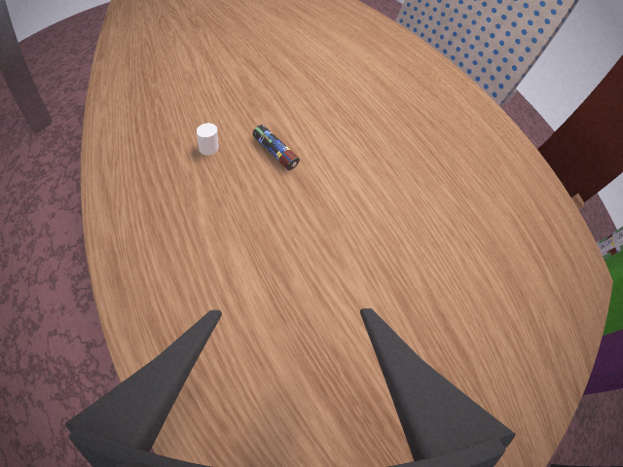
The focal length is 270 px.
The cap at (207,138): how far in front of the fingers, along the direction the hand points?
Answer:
15.2cm.
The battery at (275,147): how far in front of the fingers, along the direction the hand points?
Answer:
17.4cm.
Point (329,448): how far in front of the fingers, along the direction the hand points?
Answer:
1.2cm.
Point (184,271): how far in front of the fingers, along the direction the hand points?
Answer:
8.7cm.
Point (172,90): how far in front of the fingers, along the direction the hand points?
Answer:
23.8cm.
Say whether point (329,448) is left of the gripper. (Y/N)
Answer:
N.
